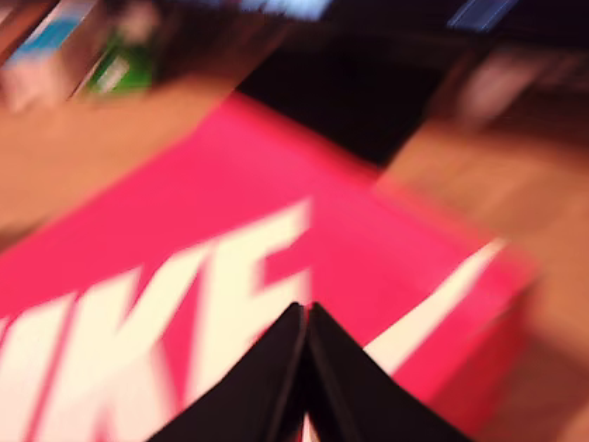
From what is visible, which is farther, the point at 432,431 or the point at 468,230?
the point at 468,230

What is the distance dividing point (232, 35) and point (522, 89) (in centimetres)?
34.1

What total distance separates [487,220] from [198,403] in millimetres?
386

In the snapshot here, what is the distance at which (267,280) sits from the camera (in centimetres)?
29.4

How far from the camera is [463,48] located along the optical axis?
0.390 meters

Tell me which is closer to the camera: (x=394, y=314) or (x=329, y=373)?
(x=329, y=373)

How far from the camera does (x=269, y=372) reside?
0.100m

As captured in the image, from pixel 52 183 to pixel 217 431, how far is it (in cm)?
53.6

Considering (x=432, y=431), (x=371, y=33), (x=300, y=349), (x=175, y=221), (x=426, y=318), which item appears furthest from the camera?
(x=371, y=33)

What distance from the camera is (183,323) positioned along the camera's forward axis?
0.938 feet

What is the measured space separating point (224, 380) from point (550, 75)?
1.514 ft

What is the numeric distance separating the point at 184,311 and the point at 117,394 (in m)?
0.045

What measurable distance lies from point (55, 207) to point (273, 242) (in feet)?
1.008

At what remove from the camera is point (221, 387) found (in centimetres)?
9.6

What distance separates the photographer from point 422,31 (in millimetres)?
397

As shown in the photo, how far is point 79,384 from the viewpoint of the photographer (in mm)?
273

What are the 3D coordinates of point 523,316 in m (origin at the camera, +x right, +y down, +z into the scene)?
(0.100, 0.041, 0.282)

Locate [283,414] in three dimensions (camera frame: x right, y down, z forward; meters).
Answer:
(-0.002, 0.027, 0.093)

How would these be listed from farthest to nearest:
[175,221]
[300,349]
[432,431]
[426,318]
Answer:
[175,221]
[426,318]
[300,349]
[432,431]

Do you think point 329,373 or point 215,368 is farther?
point 215,368

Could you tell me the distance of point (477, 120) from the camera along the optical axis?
1.685 feet

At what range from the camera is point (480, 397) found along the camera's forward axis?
304 millimetres

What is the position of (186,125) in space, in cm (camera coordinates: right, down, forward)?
(-10.3, -9.0, 60.2)
